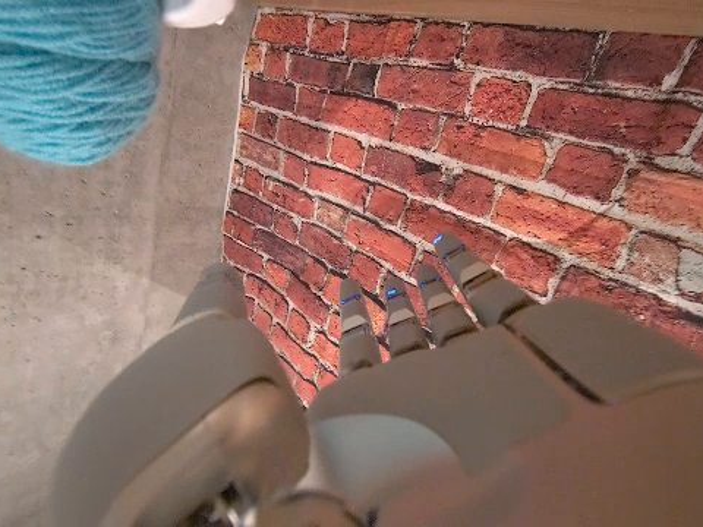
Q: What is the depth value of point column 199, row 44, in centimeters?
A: Estimated at 77.9 cm.
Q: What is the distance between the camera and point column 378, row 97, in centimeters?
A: Point column 378, row 97 sits about 64.9 cm away.
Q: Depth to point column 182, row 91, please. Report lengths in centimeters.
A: About 78.9 cm.
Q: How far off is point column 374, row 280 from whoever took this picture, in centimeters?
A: Looks like 68.0 cm.
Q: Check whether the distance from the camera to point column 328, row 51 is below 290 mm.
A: nope
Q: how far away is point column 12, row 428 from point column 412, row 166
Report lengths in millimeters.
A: About 1107 mm, straight-line.
